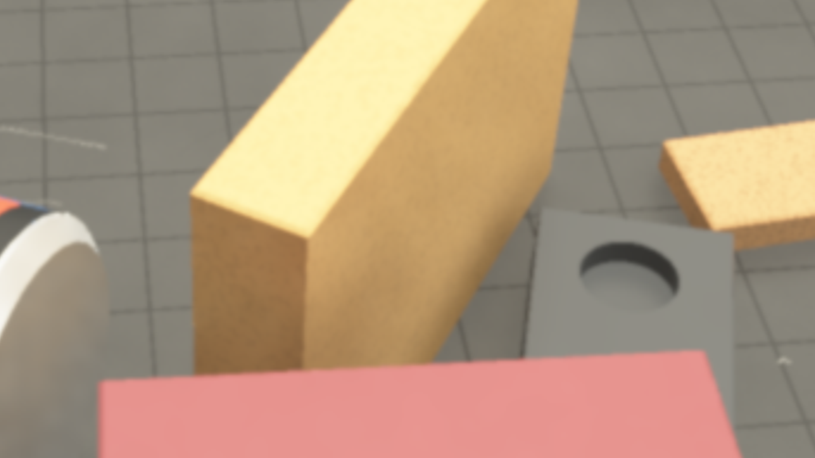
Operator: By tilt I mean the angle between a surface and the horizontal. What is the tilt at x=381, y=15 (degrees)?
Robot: approximately 0°
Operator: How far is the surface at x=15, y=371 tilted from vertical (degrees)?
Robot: approximately 0°
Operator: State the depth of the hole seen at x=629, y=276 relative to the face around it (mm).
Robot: approximately 7 mm
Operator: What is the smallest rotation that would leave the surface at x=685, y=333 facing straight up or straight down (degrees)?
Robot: approximately 0°
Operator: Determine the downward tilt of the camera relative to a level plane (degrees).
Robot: approximately 43°
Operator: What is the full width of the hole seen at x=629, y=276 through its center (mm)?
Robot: approximately 22 mm
